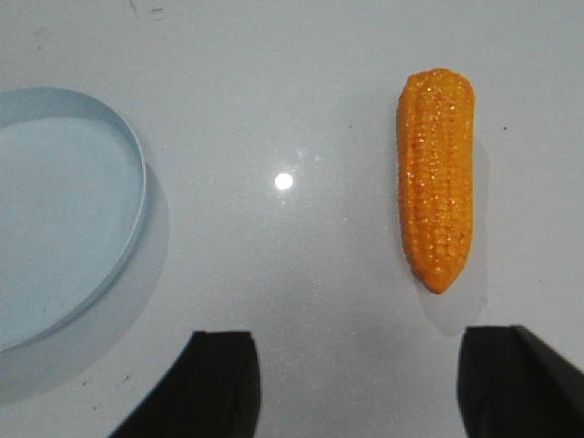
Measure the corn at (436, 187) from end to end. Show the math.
Actual size ≈ 13.2 cm
Edge pixels: (436, 69), (436, 293)
Size in the image = 293 - 69 = 224 px
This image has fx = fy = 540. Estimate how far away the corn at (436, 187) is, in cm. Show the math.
Depth = focal length · actual size / size in the image = 540 · 13.2 / 224 = 31.8 cm
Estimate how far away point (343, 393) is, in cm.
28.0
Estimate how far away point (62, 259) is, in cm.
32.6
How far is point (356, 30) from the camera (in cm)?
39.2
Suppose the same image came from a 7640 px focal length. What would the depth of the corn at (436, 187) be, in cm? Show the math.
Depth = focal length · actual size / size in the image = 7640 · 13.2 / 224 = 450.2 cm
